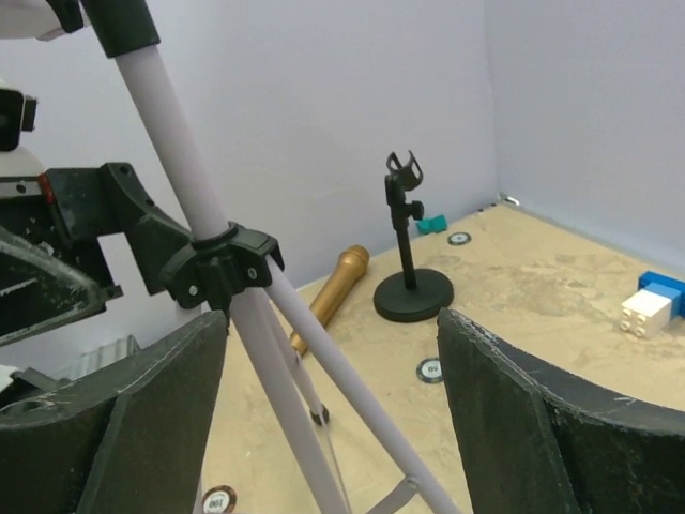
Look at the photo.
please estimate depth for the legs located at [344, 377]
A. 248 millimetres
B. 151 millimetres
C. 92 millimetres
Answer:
A
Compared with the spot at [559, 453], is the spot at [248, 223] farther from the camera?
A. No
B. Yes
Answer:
B
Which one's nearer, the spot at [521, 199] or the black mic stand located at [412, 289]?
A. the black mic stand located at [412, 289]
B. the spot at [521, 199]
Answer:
A
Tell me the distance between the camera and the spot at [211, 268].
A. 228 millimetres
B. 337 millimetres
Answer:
A
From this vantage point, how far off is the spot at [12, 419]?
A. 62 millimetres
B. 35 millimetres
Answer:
A
